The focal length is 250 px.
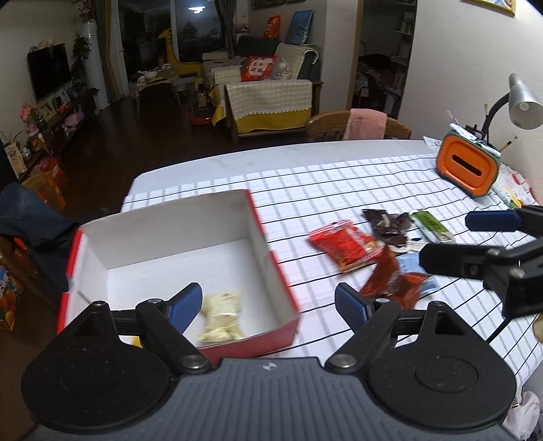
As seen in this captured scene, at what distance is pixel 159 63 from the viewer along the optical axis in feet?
10.79

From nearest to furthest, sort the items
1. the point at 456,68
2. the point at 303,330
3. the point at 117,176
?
the point at 303,330
the point at 456,68
the point at 117,176

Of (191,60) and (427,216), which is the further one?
(191,60)

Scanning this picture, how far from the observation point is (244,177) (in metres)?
0.57

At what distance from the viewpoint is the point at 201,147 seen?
2.09 metres

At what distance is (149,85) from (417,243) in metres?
3.30

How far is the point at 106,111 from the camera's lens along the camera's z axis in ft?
10.48

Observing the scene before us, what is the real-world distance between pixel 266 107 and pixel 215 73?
87.1 centimetres

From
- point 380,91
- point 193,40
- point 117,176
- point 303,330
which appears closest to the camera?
point 303,330

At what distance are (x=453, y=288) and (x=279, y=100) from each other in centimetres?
188.8

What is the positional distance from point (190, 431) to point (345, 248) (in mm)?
377

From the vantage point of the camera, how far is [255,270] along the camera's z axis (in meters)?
0.40

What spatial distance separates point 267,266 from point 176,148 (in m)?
2.10

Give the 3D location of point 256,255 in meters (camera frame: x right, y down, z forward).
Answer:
(-0.021, 0.047, 0.412)

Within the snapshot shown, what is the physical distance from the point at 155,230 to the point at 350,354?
36.6 centimetres

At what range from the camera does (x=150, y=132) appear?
2425 mm

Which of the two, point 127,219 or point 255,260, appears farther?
point 255,260

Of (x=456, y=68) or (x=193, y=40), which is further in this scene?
(x=193, y=40)

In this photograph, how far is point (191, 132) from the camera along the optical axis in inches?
92.32

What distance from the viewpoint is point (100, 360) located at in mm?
51

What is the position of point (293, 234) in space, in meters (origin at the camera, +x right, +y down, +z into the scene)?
(0.043, 0.014, 0.453)

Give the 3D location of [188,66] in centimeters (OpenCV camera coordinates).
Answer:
(-139.5, -275.3, 360.3)

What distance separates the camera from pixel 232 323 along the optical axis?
11.62 inches
